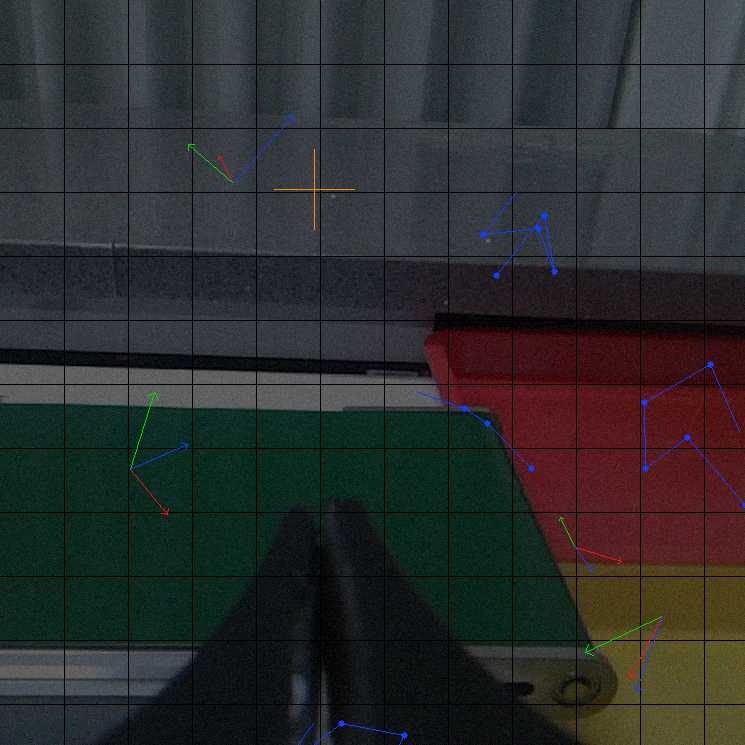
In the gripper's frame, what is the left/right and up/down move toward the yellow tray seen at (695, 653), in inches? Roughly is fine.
6 inches right, 7 inches down.
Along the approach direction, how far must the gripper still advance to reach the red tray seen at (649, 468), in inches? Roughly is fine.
13 inches.
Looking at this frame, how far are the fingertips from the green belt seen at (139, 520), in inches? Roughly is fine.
8 inches.
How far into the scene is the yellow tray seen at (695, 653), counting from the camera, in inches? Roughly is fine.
13 inches.
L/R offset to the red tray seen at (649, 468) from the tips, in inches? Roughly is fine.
8 inches right.
